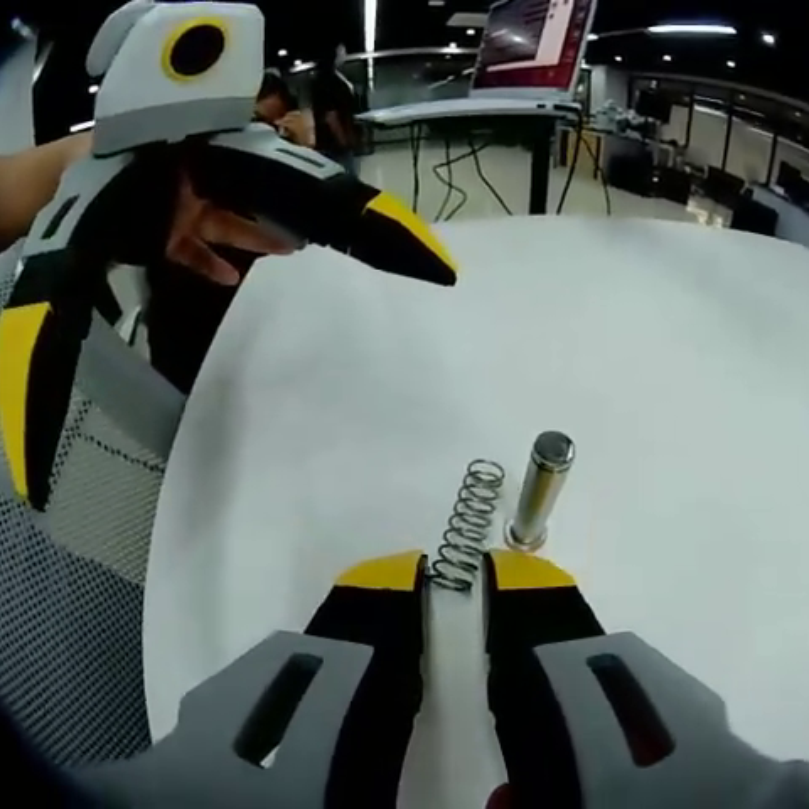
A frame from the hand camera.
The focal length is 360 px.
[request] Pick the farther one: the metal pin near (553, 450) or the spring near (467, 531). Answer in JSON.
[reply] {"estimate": "spring"}
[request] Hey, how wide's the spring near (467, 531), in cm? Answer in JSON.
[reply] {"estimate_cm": 1.7}
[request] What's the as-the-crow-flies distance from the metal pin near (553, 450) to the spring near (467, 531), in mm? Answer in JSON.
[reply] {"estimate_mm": 61}
